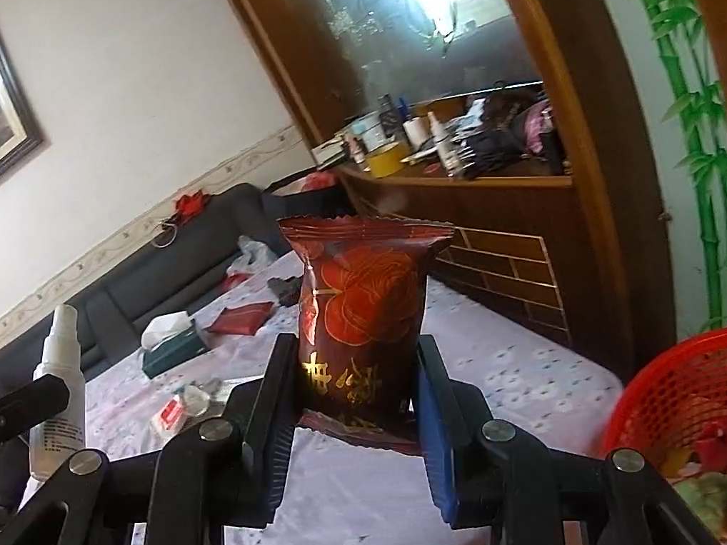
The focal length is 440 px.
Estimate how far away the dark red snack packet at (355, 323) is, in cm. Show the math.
True size ≈ 6.1 cm
Endpoints: (343, 439), (367, 218)
Apparent size = sqrt((367 - 343)^2 + (439 - 218)^2) = 222 px
Depth = focal length * true size / apparent size = 440 * 6.1 / 222 = 12.1 cm
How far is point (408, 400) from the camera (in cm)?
11.0
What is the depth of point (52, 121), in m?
1.707
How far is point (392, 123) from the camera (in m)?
1.106
